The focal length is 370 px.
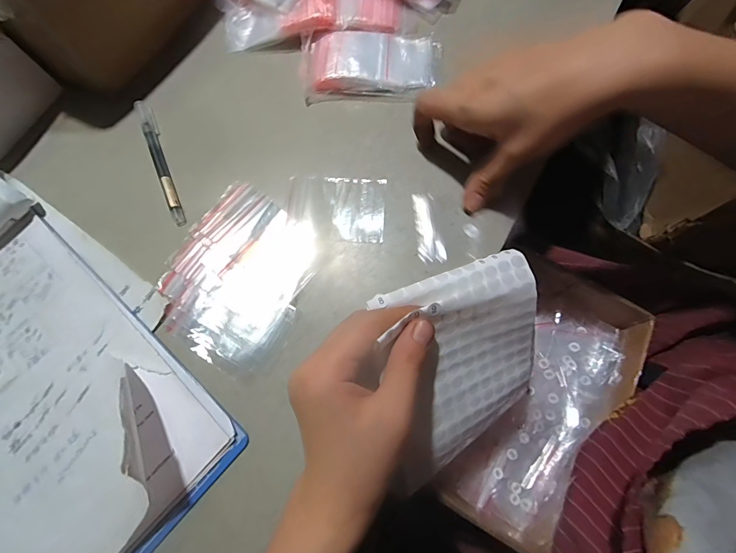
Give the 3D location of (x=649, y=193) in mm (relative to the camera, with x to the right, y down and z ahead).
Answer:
(529, -155, 698)

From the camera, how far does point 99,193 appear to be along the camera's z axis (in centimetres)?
34.6

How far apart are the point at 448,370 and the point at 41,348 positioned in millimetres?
327

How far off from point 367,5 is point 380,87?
0.321ft

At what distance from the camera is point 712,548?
204 millimetres

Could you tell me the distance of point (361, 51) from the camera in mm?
349

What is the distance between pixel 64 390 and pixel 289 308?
7.37 inches

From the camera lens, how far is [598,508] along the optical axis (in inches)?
10.44

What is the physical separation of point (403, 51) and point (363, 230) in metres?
0.182

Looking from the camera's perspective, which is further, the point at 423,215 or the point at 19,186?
the point at 19,186

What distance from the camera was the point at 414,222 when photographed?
12.32 inches

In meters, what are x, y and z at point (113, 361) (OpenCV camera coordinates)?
(-0.201, 0.067, 0.292)

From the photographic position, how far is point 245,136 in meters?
0.362

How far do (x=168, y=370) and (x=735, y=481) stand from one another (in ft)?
1.243

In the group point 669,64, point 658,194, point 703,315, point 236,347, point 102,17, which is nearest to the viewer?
point 669,64

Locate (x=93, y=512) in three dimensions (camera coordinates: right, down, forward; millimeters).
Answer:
(-193, 166, 261)

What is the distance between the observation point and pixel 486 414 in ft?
0.958

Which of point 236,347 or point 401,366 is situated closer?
point 401,366

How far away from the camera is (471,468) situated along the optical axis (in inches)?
14.93

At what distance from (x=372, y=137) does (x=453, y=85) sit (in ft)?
0.298

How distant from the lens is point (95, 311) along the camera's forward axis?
0.308m

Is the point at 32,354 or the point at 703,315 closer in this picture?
the point at 32,354

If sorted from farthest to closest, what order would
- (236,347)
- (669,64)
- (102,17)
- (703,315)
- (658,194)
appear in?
(658,194) > (703,315) > (102,17) > (236,347) > (669,64)
